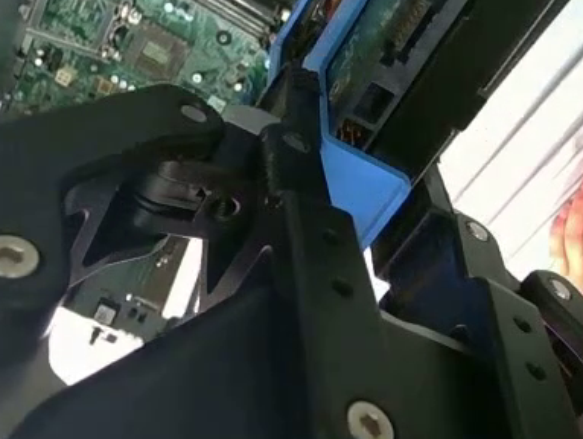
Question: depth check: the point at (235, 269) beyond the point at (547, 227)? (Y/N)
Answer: N

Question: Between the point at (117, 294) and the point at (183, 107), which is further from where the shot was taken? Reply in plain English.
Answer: The point at (117, 294), it's more distant.

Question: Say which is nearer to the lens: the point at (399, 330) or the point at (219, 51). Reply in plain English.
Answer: The point at (399, 330), it seems.

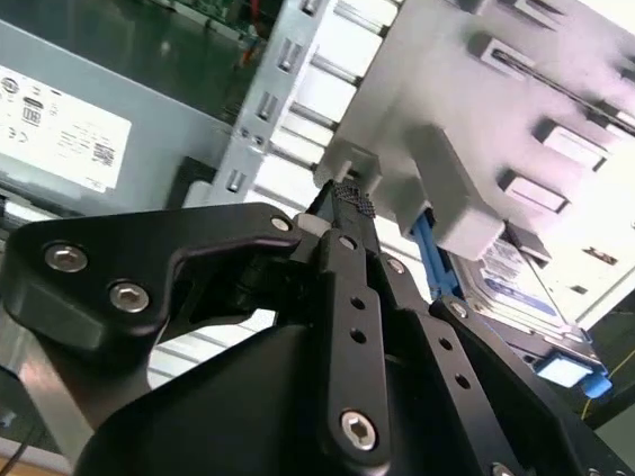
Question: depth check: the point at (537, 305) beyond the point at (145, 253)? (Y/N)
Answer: Y

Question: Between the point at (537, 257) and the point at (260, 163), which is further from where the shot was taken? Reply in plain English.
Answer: The point at (537, 257), it's more distant.

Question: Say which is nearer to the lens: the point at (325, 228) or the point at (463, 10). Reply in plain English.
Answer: The point at (325, 228), it seems.

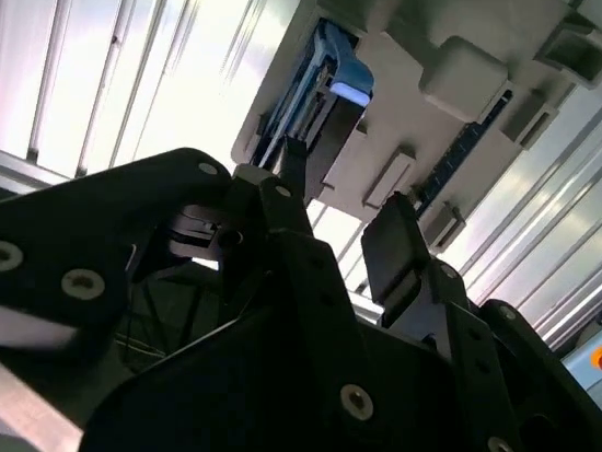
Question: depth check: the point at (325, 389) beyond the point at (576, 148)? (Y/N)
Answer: N

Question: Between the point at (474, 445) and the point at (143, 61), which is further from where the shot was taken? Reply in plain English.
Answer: The point at (143, 61), it's more distant.

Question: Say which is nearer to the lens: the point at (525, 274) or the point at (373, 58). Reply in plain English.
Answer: The point at (373, 58), it seems.

